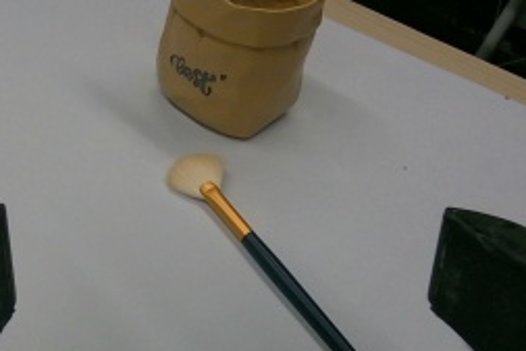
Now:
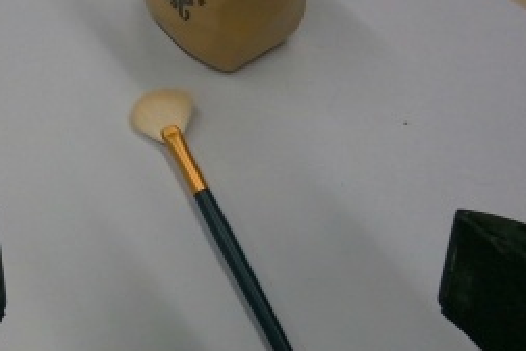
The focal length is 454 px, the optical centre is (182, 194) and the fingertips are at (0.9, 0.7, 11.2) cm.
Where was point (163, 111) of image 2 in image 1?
[198, 171]
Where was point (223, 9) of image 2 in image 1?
[243, 81]
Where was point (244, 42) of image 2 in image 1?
[260, 110]
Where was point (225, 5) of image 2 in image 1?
[245, 77]
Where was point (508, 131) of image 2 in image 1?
[489, 168]
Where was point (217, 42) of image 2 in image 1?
[236, 112]
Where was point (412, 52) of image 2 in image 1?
[392, 115]
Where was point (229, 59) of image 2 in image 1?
[247, 126]
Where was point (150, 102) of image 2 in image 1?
[185, 164]
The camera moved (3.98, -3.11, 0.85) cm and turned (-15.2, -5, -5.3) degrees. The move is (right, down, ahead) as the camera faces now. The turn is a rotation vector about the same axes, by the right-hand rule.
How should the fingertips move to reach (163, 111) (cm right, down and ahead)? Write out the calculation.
Match in image 1: (198, 171)
Lens distortion: small
Corrected for the turn = (198, 171) rotated by (15.2, 5, 5.3) degrees = (248, 49)
Shift in x = 248 − 163 = 85 px
Pixels from centre = 248 − 182 = 66 px
Depth = (focal length × move right − pixels from centre × move ahead) ÷ shift = (454 × 3.98 − 66 × 0.85) ÷ 85 = (1806.92 − 56.1) ÷ 85 = 1750.82 ÷ 85 = 20.6 cm
Right of the camera = (x − centre x) × depth ÷ focal length = (163 − 182) × 20.6 ÷ 454 = -0.9 cm
Down from the camera = (y − centre y) × depth ÷ focal length = (111 − 194) × 20.6 ÷ 454 = -3.8 cm
Offset = (right, down, depth) − fingertips = (-0.9, -3.8, 20.6) − (0.9, 0.7, 11.2) = (-1.8, -4.5, 9.4) cm
Is that point where the fingertips would close? no
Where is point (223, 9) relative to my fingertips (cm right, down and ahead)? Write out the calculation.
Match in image 1: (243, 81)
Lens distortion: small
Corrected for the turn = (243, 81) rotated by (15.2, 5, 5.3) degrees = (311, -54)
Shift in x = 311 − 223 = 88 px
Pixels from centre = 311 − 182 = 129 px
Depth = (focal length × move right − pixels from centre × move ahead) ÷ shift = (454 × 3.98 − 129 × 0.85) ÷ 88 = (1806.92 − 109.65) ÷ 88 = 1697.27 ÷ 88 = 19.3 cm
Right of the camera = (x − centre x) × depth ÷ focal length = (223 − 182) × 19.3 ÷ 454 = 1.7 cm
Down from the camera = (y − centre y) × depth ÷ focal length = (9 − 194) × 19.3 ÷ 454 = -7.9 cm
Offset = (right, down, depth) − fingertips = (1.7, -7.9, 19.3) − (0.9, 0.7, 11.2) = (0.8, -8.6, 8.1) cm
Is that point where the fingertips would close? no
